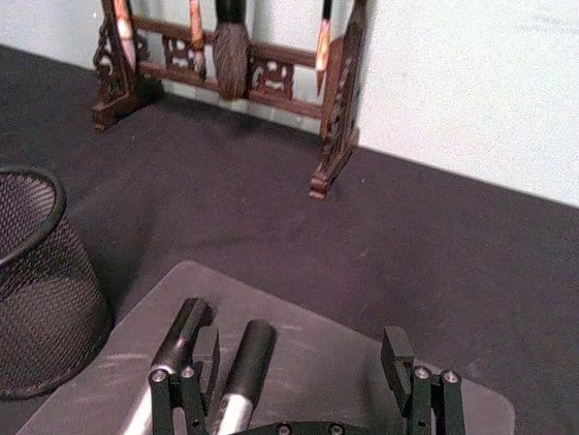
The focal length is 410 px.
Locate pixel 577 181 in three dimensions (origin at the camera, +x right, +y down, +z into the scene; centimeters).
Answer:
(24.5, -3.1, 34.6)

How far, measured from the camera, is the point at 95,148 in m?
0.402

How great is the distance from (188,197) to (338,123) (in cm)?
14.2

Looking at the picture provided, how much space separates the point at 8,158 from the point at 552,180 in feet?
1.652

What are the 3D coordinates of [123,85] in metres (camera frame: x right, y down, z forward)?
(-0.179, -0.142, 0.430)

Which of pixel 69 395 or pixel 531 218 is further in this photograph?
pixel 531 218

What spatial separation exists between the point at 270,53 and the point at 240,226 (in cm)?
15.1

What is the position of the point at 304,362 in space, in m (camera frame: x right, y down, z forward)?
(0.009, 0.085, 0.239)

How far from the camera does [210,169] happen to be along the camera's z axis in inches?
15.04

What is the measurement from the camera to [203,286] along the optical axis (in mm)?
278

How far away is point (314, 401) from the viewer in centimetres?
22.2

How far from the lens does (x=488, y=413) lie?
221 millimetres

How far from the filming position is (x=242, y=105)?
0.464m

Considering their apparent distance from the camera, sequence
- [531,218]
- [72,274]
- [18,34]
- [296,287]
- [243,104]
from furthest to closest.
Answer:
[18,34] → [243,104] → [531,218] → [296,287] → [72,274]

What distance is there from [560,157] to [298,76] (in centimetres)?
23.6

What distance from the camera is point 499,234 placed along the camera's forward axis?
33.0 cm

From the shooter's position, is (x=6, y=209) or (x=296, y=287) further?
(x=296, y=287)

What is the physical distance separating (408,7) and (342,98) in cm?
9.4

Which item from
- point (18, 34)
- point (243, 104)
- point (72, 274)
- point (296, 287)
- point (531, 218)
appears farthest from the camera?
point (18, 34)

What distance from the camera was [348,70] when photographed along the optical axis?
31.6 centimetres

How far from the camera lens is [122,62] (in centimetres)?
40.9

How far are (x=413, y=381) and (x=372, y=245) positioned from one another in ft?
0.595
